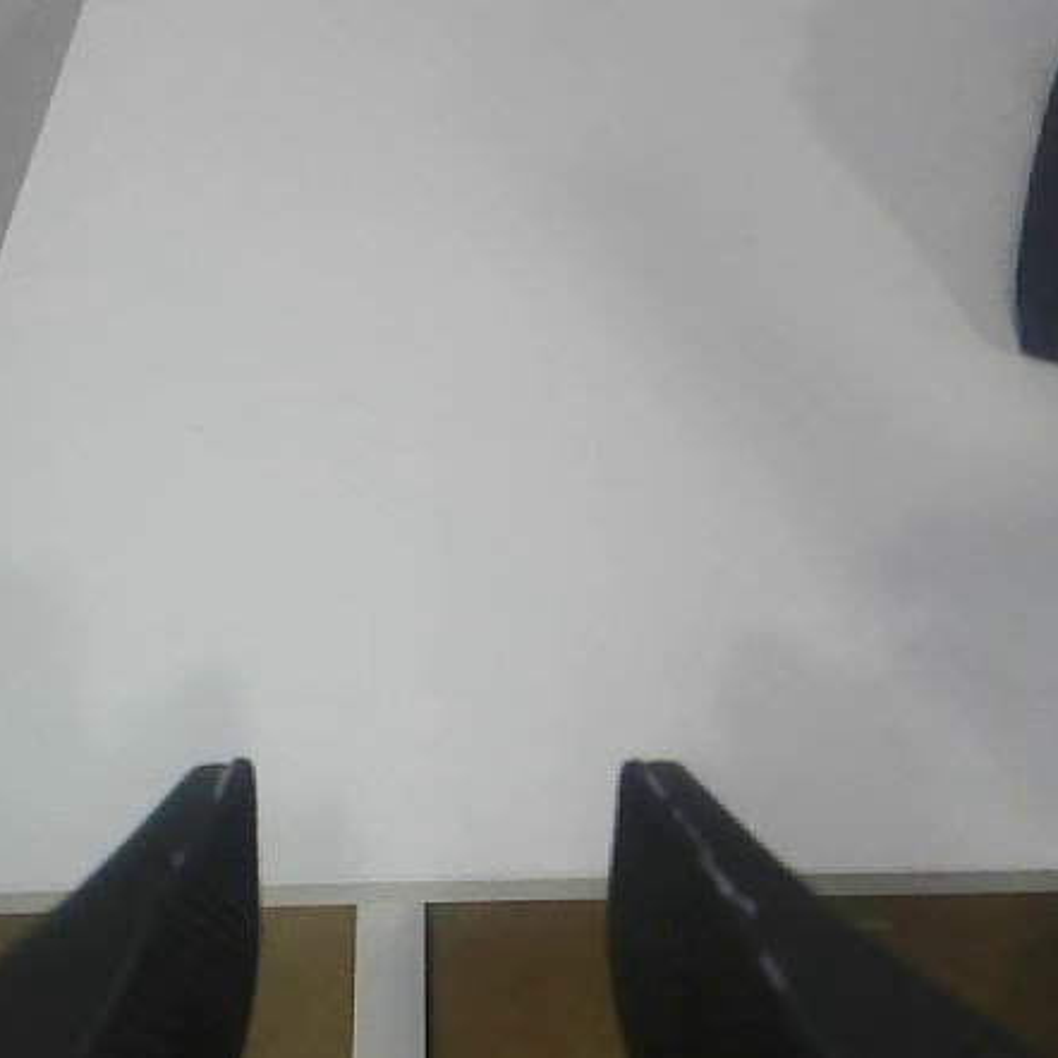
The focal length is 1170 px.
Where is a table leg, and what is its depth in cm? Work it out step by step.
Position in the image: (393, 1032)
Endpoints: (355, 1024), (424, 1024)
Size in pixels = 424 - 355 = 69 px
True size ≈ 5.8 cm
Distance = focal length × true size / size in pixels = 1170 × 5.8 / 69 = 98.3 cm
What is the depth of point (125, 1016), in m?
0.074
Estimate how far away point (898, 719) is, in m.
0.344
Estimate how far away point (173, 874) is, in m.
0.091
